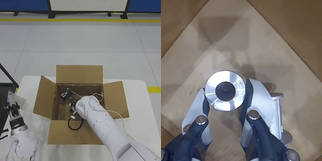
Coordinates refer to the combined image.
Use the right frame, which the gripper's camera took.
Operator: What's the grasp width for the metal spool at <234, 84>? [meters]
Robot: 0.038 meters.
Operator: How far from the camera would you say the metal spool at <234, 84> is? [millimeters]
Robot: 113 millimeters.
